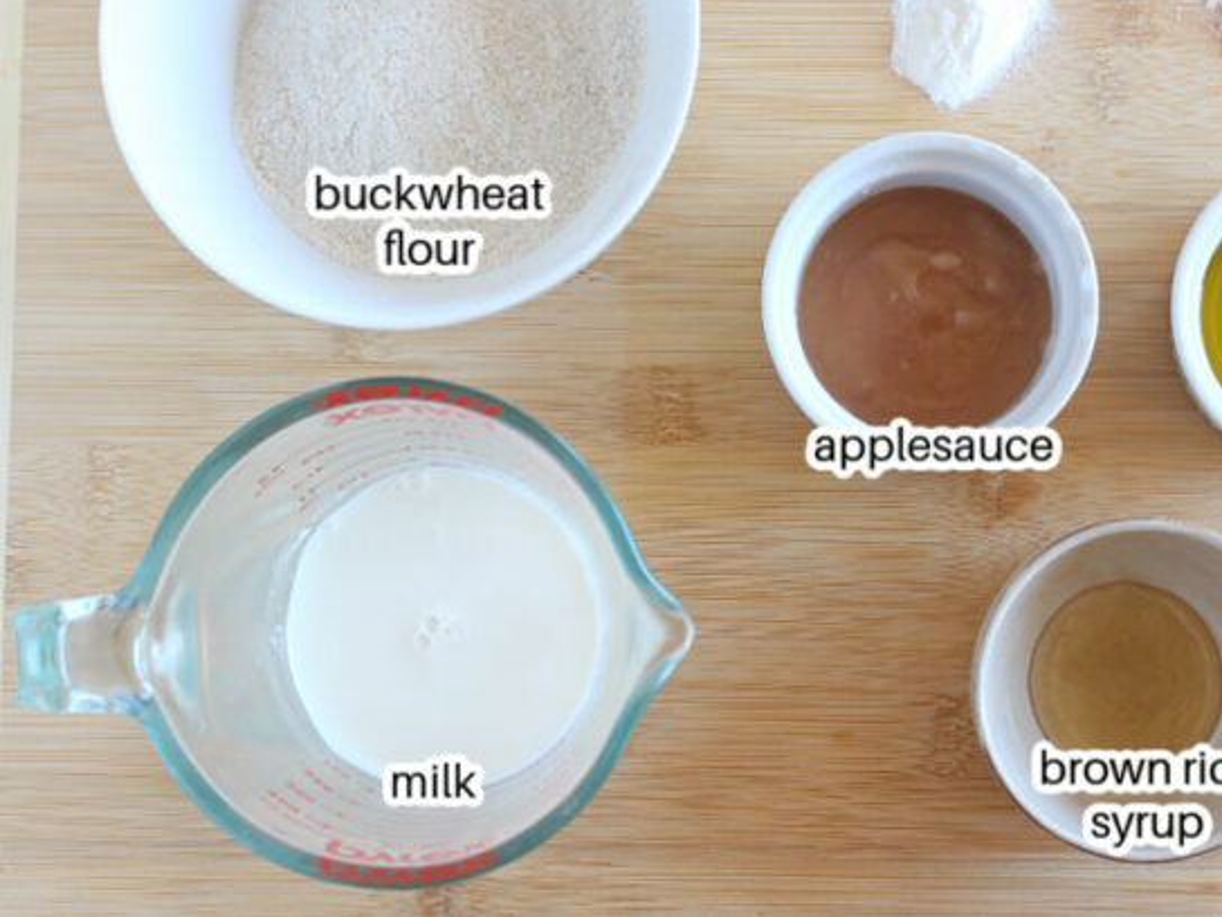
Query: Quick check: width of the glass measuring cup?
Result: 17.1 centimeters
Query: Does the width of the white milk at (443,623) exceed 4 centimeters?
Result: yep
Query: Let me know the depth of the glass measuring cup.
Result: 63.0 centimeters
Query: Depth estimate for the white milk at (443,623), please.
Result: 62.6 centimeters
